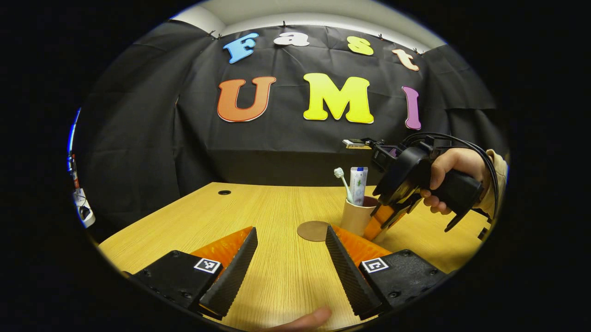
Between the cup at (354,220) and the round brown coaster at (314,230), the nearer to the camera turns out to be the cup.
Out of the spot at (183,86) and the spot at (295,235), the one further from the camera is the spot at (183,86).
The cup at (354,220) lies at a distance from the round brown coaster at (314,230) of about 96 mm.
